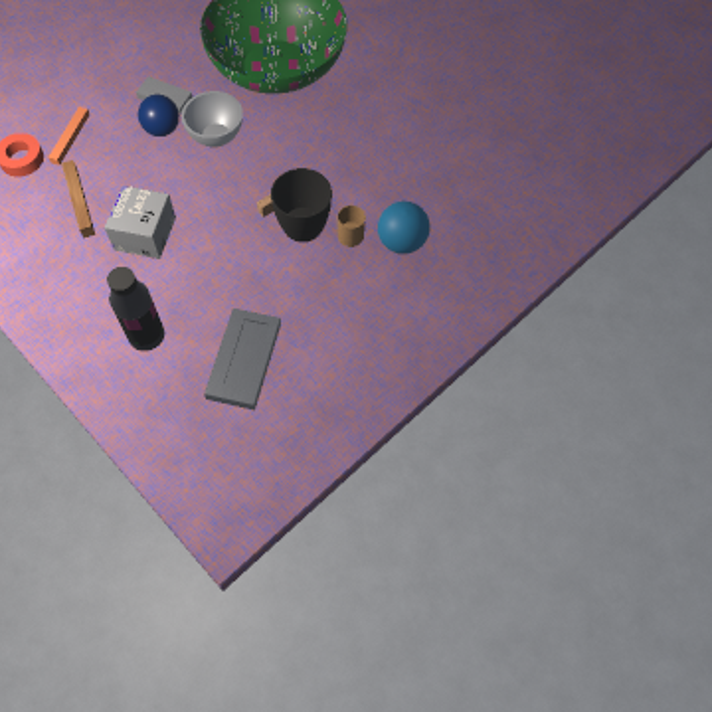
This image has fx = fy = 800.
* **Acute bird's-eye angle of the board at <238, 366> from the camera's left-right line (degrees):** 77
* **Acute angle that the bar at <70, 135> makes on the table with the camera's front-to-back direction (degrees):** 14
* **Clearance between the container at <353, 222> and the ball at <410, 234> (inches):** 0.7
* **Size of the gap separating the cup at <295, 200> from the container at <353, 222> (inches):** 0.4
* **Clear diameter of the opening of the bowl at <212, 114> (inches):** 3.0
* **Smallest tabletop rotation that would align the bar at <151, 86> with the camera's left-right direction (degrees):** 24
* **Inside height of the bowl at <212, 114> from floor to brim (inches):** 1.6
